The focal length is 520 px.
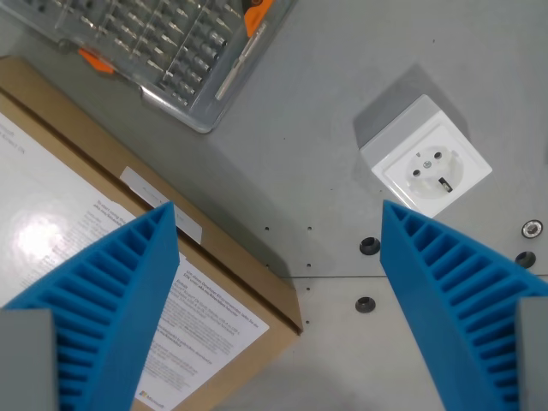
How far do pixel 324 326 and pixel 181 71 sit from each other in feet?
0.864

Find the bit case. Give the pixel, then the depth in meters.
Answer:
(163, 43), 0.356 meters

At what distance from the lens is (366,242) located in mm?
445

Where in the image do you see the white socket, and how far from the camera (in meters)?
[425,158], 0.371 meters

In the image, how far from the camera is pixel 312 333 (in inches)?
19.19

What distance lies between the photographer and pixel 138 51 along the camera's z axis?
0.359m

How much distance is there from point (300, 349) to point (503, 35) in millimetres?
318

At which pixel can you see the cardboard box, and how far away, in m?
(282, 312), 0.407 m

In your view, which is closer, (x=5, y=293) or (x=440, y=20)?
(x=440, y=20)

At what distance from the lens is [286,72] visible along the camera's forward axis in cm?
38.1

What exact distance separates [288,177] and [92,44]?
6.79 inches

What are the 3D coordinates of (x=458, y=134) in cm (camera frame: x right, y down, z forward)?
(12.5, -5.3, 35.8)

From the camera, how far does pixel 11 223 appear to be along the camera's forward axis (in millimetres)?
367

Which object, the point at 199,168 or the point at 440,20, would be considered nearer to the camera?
the point at 440,20

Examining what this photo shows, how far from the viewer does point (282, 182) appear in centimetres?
42.0

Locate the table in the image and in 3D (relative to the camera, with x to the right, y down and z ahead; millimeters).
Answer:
(317, 145), at (32, -52, 406)

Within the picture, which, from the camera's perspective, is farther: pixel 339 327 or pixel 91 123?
pixel 339 327

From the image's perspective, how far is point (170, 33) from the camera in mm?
353

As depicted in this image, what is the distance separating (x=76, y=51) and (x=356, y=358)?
36.1 cm

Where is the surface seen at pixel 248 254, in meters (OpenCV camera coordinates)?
(-0.024, 0.037, 0.442)

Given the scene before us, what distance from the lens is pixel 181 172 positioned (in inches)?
16.32
